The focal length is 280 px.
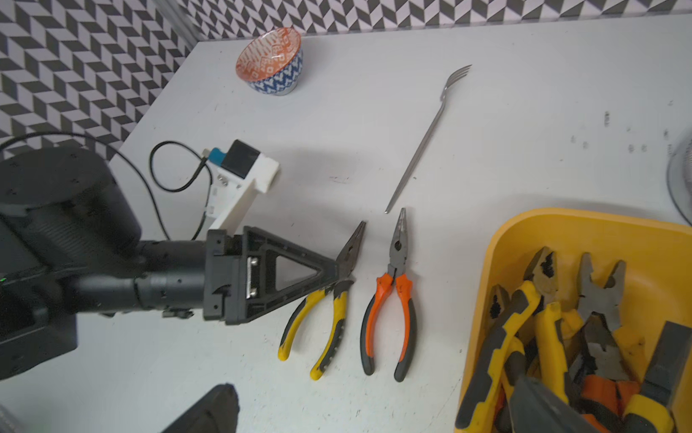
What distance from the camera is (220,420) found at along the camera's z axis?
3.37 inches

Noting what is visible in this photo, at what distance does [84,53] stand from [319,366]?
690 mm

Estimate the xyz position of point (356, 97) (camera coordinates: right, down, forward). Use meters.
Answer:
(0.019, -0.170, 0.444)

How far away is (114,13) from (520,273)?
2.671 feet

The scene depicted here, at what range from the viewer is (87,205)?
176 mm

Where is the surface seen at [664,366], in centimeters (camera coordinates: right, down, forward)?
(19.0, 8.4, 15.5)

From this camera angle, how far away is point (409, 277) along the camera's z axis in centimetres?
29.1

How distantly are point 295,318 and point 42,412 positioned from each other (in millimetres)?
349

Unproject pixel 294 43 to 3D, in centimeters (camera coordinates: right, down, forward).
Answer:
(-8.4, -26.9, 49.1)

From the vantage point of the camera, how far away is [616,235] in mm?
204

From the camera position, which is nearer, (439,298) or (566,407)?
(566,407)

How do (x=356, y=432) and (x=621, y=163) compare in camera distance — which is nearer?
(x=356, y=432)

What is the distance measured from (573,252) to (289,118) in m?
0.409

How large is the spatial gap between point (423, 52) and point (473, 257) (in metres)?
0.326

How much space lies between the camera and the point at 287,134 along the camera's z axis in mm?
451

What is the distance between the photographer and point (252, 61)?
1.737ft

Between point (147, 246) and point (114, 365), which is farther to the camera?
point (114, 365)

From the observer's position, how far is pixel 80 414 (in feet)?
1.101

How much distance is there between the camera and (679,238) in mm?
183

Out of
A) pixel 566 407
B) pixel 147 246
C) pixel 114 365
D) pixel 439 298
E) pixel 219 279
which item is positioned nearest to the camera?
pixel 566 407

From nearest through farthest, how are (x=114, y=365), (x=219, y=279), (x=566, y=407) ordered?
(x=566, y=407) < (x=219, y=279) < (x=114, y=365)

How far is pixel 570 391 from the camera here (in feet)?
0.572

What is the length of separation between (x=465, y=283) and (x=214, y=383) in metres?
0.282
